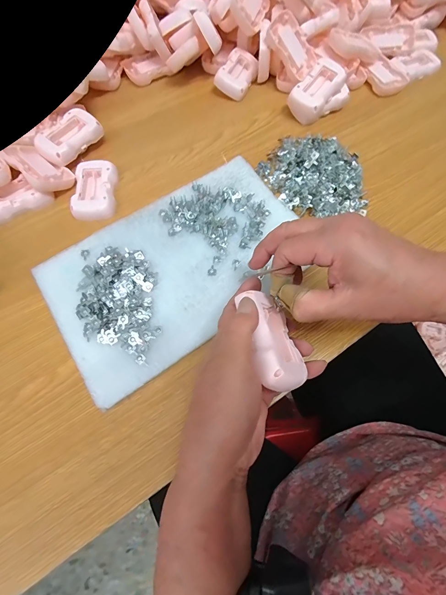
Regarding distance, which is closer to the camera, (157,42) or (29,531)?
(29,531)

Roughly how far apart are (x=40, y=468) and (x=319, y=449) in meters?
0.33

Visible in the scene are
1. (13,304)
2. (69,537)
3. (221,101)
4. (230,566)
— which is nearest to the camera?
(230,566)

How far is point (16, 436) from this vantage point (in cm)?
26.5

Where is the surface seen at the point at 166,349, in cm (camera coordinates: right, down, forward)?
(-5.9, 5.4, 28.8)

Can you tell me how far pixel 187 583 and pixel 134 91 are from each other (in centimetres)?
59.7

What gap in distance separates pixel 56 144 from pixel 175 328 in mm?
308

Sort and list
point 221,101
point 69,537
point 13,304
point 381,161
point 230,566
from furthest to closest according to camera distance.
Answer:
point 221,101, point 381,161, point 13,304, point 69,537, point 230,566

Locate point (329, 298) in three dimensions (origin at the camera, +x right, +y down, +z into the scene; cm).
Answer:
(7.8, 0.1, 20.2)

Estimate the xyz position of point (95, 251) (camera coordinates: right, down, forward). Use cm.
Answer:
(-15.2, -5.5, 32.9)

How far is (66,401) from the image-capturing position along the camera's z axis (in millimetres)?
277

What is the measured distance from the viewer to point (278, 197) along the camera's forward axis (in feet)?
1.21

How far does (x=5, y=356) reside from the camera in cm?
29.2

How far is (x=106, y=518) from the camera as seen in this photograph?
0.24 metres

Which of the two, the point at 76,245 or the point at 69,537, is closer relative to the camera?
the point at 69,537

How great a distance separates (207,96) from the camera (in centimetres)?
45.5

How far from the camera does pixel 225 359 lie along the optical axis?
7.18 inches

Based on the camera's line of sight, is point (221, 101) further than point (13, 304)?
Yes

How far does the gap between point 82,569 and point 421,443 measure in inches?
42.34

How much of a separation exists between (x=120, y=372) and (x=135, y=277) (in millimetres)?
104

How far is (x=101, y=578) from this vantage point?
84.4 cm

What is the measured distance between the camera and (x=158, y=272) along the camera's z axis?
318mm

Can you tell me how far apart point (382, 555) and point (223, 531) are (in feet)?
0.45
